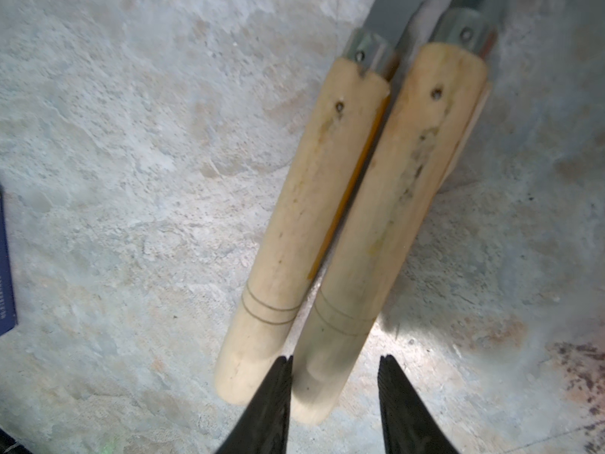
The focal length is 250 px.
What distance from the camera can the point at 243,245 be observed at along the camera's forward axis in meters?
0.119

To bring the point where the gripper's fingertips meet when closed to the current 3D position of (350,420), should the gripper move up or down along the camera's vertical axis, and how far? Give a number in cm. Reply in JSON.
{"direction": "down", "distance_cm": 3.8}

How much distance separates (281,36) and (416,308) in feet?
0.357

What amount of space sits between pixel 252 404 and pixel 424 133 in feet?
0.280

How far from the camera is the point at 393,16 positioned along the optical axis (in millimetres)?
77

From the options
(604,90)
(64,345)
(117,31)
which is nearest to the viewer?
(604,90)

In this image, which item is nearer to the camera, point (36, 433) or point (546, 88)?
point (546, 88)

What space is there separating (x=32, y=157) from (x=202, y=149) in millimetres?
103

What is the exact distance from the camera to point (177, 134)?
116 mm

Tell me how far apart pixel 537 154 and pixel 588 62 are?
26 millimetres

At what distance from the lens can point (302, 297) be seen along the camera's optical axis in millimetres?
95

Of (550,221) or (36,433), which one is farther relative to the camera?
(36,433)

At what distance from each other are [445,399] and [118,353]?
0.595 ft

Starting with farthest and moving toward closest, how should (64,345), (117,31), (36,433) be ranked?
(36,433)
(64,345)
(117,31)

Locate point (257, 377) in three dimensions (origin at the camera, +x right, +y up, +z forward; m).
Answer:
(-0.017, -0.056, 0.105)

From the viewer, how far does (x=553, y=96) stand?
6.9 cm

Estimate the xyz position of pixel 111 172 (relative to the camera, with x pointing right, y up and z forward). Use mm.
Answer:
(-91, 25, 134)

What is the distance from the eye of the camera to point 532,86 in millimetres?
70

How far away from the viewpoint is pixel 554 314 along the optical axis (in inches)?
3.24

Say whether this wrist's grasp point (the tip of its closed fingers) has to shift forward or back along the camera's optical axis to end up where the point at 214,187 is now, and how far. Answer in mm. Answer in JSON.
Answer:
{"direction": "forward", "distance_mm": 21}

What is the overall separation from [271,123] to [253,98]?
11 mm

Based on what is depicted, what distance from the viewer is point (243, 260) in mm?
121

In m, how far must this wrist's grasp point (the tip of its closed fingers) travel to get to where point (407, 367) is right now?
0.037

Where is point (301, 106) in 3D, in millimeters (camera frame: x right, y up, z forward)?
(0, 42, 96)

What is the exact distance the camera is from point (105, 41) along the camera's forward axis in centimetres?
11.7

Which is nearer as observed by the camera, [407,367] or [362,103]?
[362,103]

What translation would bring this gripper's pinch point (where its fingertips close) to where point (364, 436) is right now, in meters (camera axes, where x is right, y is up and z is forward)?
(0.019, -0.045, 0.027)
